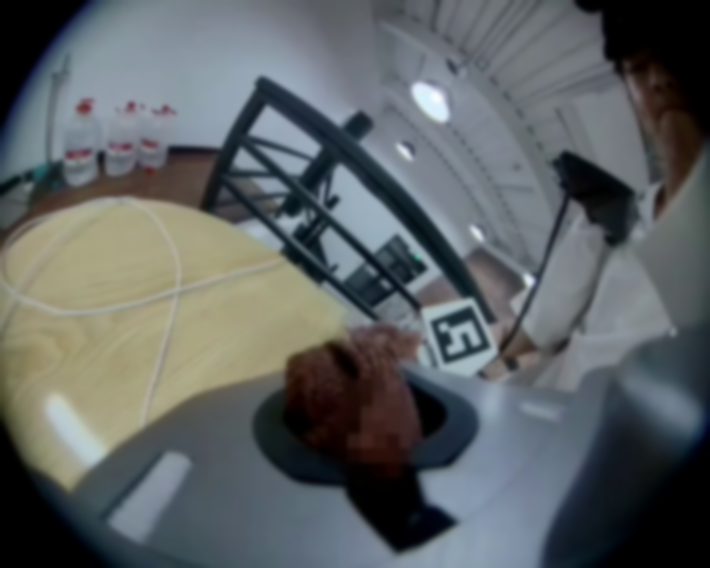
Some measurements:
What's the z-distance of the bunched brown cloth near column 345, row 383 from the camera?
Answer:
About 7cm
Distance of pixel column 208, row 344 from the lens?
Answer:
About 14cm
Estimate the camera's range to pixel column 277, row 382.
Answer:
About 7cm
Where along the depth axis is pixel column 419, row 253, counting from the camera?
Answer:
About 391cm
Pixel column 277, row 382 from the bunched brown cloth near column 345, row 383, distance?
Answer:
About 4cm
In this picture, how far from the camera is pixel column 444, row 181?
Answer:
About 331cm
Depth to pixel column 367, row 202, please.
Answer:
About 339cm
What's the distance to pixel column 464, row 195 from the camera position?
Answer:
About 340cm
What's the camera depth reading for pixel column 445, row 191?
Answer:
About 341cm
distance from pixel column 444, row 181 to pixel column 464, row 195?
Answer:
About 62cm
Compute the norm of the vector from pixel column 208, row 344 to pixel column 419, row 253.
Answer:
About 419cm
